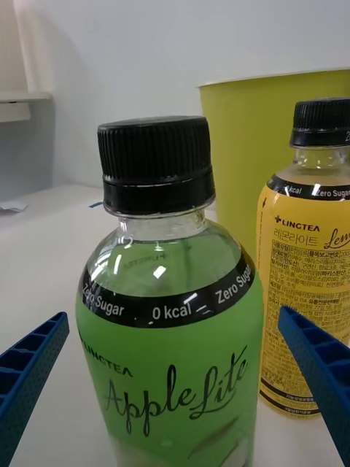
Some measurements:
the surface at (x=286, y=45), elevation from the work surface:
0.269 m
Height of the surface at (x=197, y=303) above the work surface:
0.166 m
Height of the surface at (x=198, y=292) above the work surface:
0.168 m
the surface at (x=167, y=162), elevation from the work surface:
0.199 m
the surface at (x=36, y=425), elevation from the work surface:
0.000 m
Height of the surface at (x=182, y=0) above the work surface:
0.358 m
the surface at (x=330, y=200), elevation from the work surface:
0.163 m
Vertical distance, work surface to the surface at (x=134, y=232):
0.180 m
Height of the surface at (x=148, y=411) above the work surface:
0.134 m
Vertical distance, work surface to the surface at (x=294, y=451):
0.000 m
